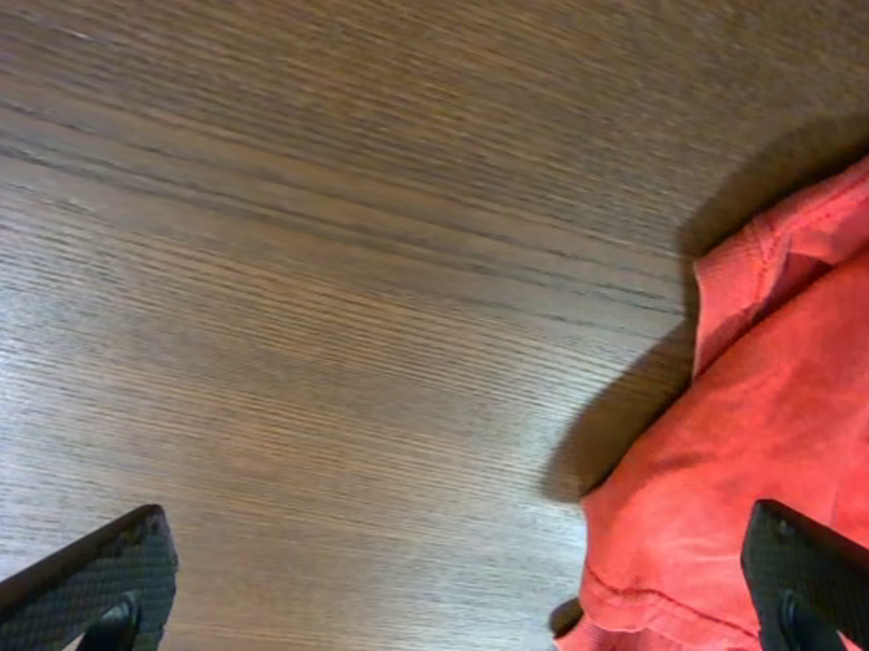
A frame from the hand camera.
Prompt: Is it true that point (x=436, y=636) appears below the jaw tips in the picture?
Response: Yes.

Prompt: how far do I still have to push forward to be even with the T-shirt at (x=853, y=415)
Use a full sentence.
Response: Measured along the approach axis, the fingertips are short of the T-shirt at (x=853, y=415) by 7.6 centimetres.

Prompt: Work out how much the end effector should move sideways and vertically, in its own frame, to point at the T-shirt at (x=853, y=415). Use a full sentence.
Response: In the gripper frame, pointing the fingers straight at the T-shirt at (x=853, y=415) calls for a shift of 11.9 centimetres right and 2.9 centimetres down.

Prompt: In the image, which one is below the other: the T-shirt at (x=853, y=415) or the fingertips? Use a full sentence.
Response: The fingertips appear below the T-shirt at (x=853, y=415) in the image.

